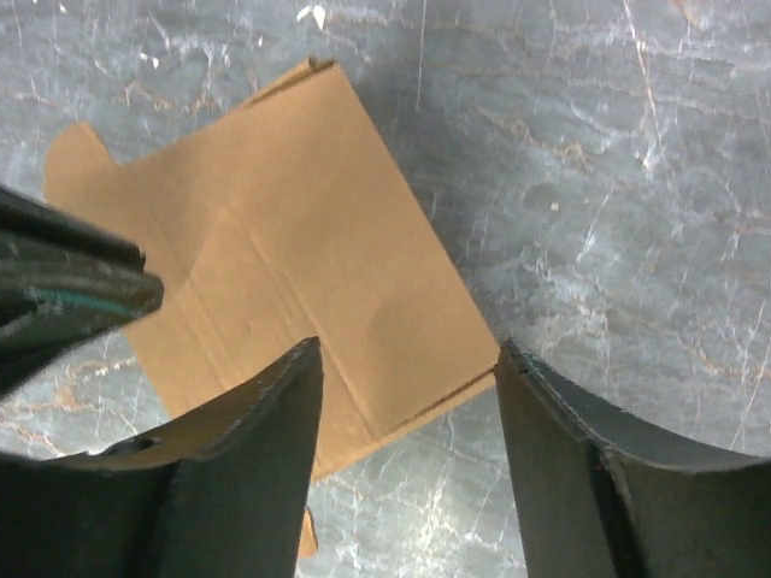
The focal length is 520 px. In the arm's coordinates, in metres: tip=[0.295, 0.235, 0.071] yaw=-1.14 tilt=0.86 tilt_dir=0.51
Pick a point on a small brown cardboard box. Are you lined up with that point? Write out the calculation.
Small brown cardboard box: at (269, 213)
Spot straight below the gripper: (416, 338)
Gap right in the image: about -0.049 m
Gap up in the image: about 0.042 m
Image right, in the arm's axes = (cos(yaw), sin(yaw)) = (cos(-1.14), sin(-1.14)) = (0.418, -0.909)
Image up, in the arm's axes = (-sin(yaw), cos(yaw)) = (0.909, 0.418)
Move = gap right * image right + gap up * image up = -0.049 * (0.418, -0.909) + 0.042 * (0.909, 0.418) = (0.018, 0.062) m
Target = tip + move = (0.295, 0.235) + (0.018, 0.062) = (0.313, 0.297) m
Distance to move = sqrt(0.018^2 + 0.062^2) = 0.065 m
Lined up (within 0.02 m)? 0.065 >= 0.02, so no
